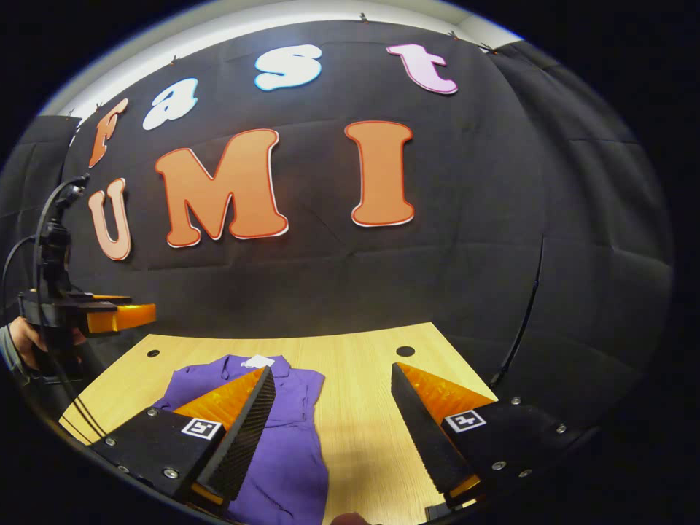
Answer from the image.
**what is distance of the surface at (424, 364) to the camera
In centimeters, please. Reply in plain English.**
Approximately 51.5 cm.

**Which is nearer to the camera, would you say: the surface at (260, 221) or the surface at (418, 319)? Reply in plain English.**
The surface at (260, 221) is nearer the lens.

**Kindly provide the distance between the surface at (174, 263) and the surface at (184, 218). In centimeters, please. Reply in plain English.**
About 16.1 cm apart.

